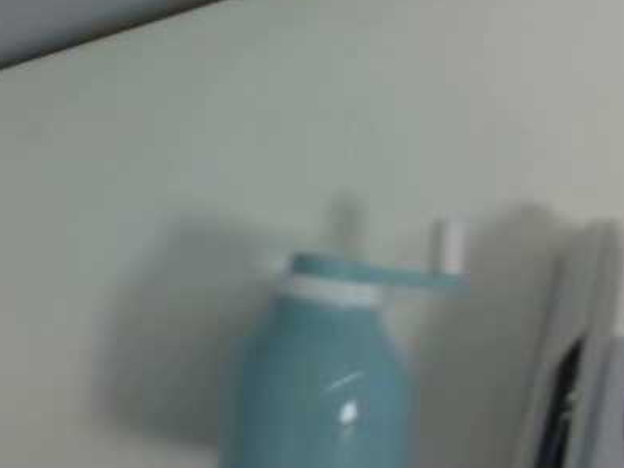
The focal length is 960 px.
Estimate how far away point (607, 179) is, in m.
0.38
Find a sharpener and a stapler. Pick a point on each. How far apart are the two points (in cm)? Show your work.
Sharpener: at (321, 389), depth ≈ 29.6 cm
Stapler: at (590, 389), depth ≈ 31.3 cm
Gap in the image plane ≈ 8.8 cm
Depth gap = 31.3 - 29.6 = 1.7 cm
Distance = √(gap in the image plane² + depth gap²) = √(8.8² + 1.7²) = 9.0 cm
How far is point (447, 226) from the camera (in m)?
0.39
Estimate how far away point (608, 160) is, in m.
0.39
